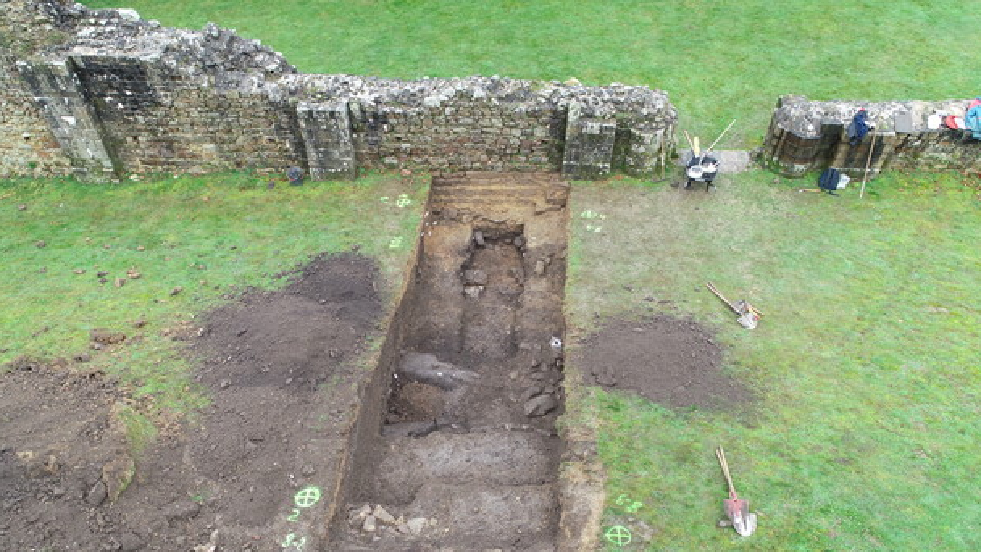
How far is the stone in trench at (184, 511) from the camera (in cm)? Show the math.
Edge pixels: (163, 511), (200, 509)
True size ≈ 36.4 cm
Size in pixels = √((200 − 163)² + (511 − 509)²) = 37 px
Focal length ≈ 650 px
Depth = focal length × true size ÷ size in pixels = 650 × 36.4 ÷ 37 = 639.5 cm
